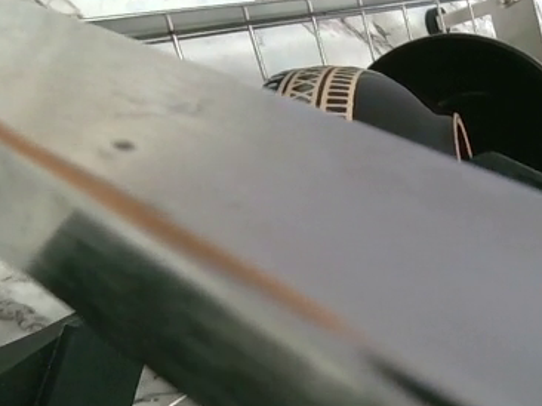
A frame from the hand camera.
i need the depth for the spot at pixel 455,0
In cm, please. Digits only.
43.2
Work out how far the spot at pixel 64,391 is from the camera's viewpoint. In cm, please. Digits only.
10.3
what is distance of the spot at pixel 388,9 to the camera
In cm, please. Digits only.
38.2
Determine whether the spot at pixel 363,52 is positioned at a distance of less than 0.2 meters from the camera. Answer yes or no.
no
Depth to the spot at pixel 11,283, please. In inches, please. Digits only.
8.3
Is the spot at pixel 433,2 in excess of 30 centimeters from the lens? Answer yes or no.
yes
